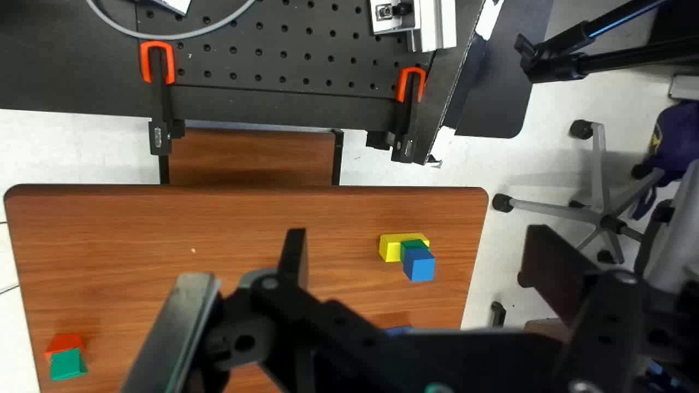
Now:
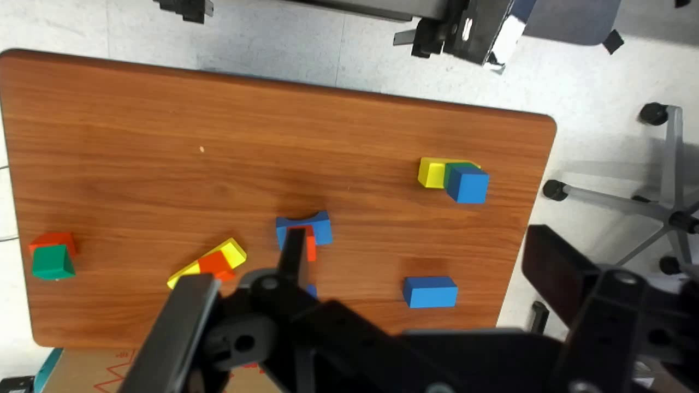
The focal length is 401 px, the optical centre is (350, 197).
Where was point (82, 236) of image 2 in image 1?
[89, 334]
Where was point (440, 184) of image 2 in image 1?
[397, 258]
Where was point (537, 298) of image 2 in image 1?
[497, 298]
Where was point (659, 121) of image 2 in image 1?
[586, 136]
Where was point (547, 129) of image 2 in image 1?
[481, 200]
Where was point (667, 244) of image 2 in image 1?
[601, 243]
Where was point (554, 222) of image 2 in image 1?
[505, 231]
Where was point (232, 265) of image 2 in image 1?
hidden
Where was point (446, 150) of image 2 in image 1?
[399, 226]
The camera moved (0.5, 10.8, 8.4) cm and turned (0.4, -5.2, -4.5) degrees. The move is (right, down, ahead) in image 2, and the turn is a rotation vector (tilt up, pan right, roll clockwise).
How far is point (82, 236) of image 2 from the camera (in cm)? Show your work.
In image 1: (89, 334)
Lens distortion: small
Corrected for the turn = (89, 334) rotated by (-0.4, 5.2, 4.5) degrees = (128, 311)
Shift in y = 311 - 236 = 75 px
Pixels from centre = 311 - 197 = 114 px
Depth = (focal length * move down - pixels from centre * move ahead) / shift = (401 * 10.8 - 114 * 8.4) / 75 = (4330.8 - 957.6) / 75 = 3373.2 / 75 = 45.0 cm
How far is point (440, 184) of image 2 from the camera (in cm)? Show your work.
In image 1: (397, 258)
Lens distortion: small
Corrected for the turn = (397, 258) rotated by (-0.4, 5.2, 4.5) degrees = (429, 267)
Shift in y = 267 - 184 = 83 px
Pixels from centre = 267 - 197 = 70 px
Depth = (focal length * move down - pixels from centre * move ahead) / shift = (401 * 10.8 - 70 * 8.4) / 83 = (4330.8 - 588) / 83 = 3742.8 / 83 = 45.1 cm
